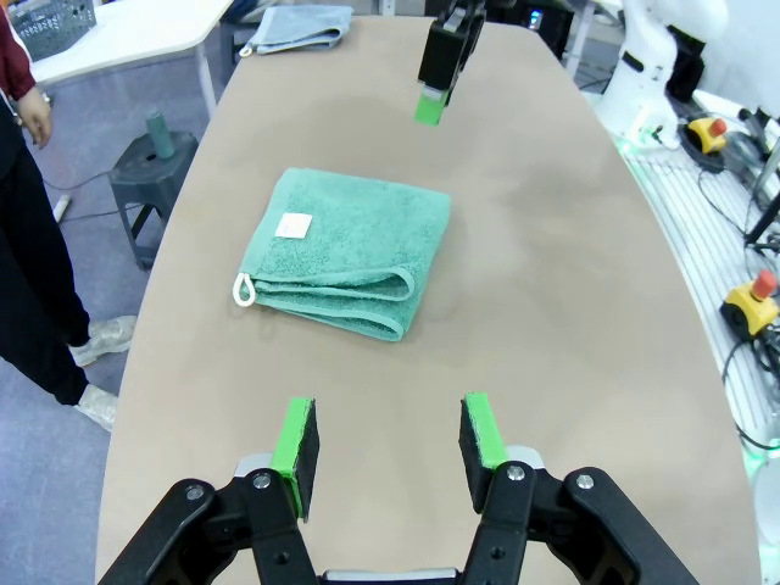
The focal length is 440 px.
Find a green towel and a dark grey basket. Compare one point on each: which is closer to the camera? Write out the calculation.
Green towel: pixel (354, 274), depth ≈ 38.8 cm
Dark grey basket: pixel (50, 33), depth ≈ 77.2 cm
Compare the depths: 38.8 < 77.2
Closer: green towel
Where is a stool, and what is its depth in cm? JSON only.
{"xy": [148, 179], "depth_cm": 117.6}
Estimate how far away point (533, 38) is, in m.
0.794
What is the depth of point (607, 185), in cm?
52.4
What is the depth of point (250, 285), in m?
0.388
